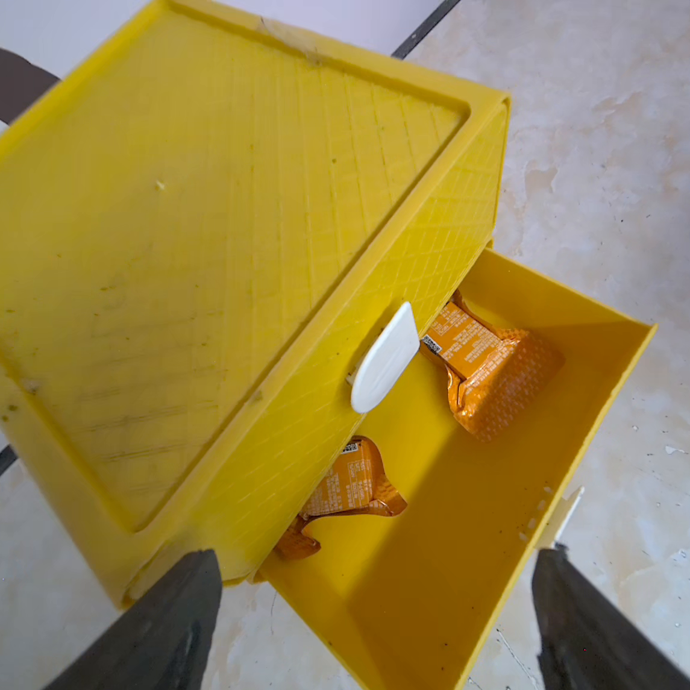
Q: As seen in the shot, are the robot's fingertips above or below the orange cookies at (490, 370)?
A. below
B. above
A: A. below
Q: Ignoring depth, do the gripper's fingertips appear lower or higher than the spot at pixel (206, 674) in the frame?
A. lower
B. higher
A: B. higher
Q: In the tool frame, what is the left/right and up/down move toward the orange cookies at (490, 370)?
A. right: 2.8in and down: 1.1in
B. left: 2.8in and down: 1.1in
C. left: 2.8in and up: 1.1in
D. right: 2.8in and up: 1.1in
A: A. right: 2.8in and down: 1.1in
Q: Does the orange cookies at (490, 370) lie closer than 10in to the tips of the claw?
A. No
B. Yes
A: B. Yes
